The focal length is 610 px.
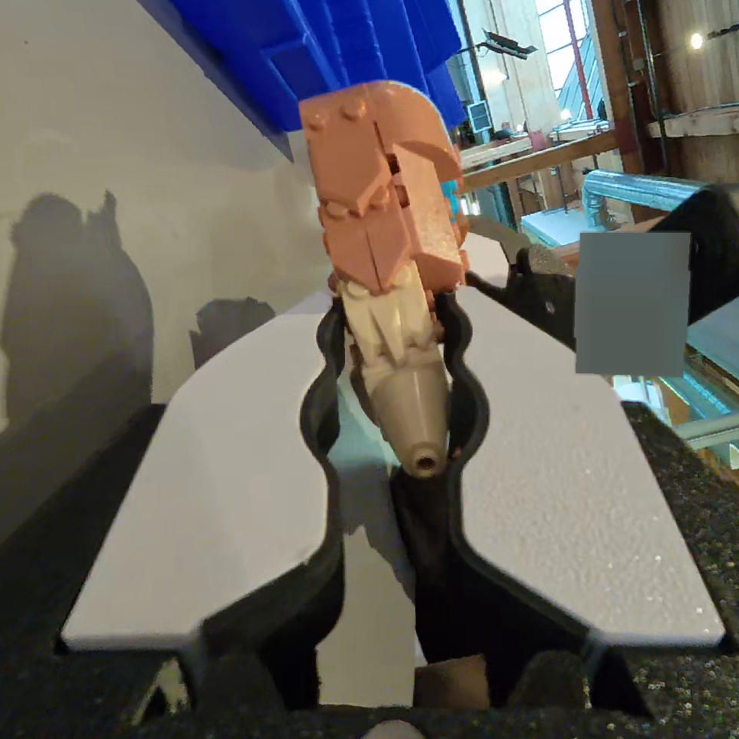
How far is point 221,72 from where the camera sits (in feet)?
1.02

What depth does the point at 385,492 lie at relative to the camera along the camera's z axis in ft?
1.38

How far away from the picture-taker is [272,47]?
28.3cm

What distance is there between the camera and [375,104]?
12.7cm

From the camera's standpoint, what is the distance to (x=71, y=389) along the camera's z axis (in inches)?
5.40

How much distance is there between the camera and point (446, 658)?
1.364ft

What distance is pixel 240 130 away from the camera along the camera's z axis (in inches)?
12.44

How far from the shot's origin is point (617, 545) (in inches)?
2.83

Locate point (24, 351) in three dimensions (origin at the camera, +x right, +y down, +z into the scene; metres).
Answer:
(-0.068, -0.004, 0.126)

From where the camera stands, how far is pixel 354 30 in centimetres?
41.3
